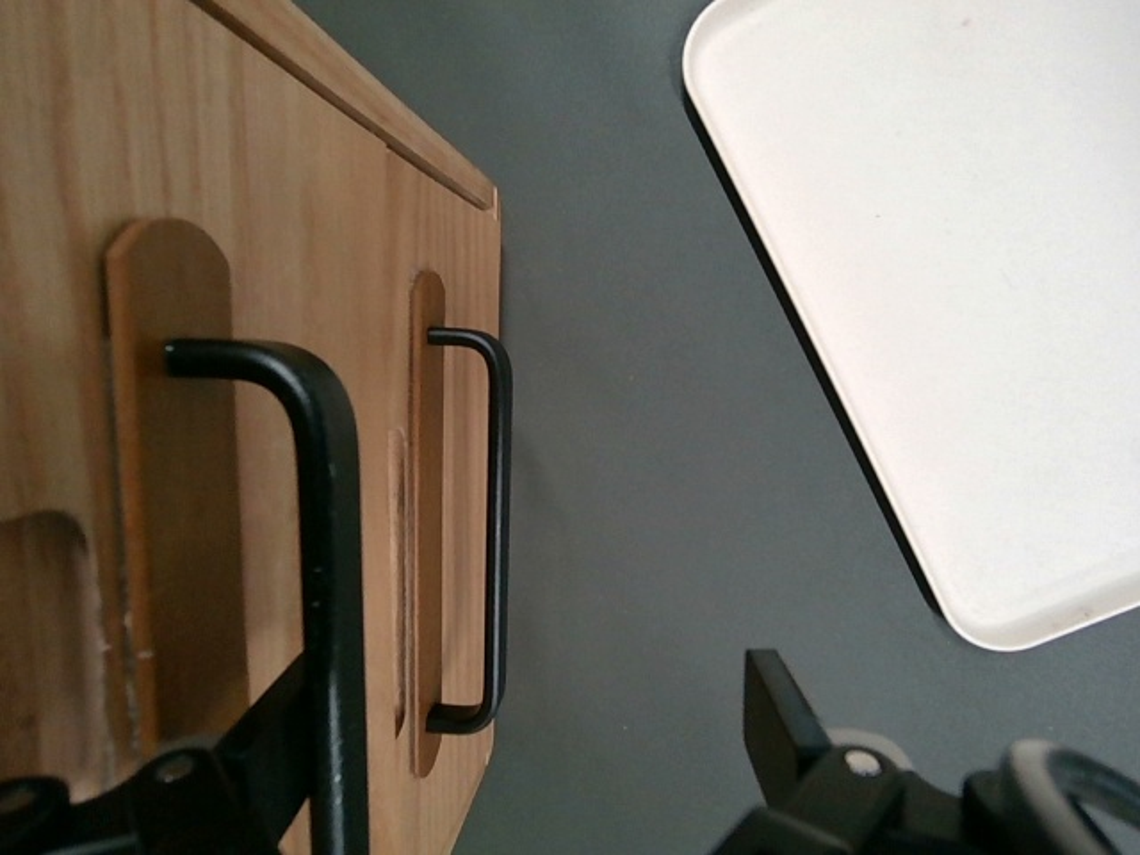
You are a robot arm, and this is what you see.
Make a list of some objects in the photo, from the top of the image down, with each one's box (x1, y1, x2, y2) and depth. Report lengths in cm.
1. white tray: [684, 0, 1140, 650]; 35.7 cm
2. wooden cabinet: [0, 0, 501, 853]; 18.6 cm

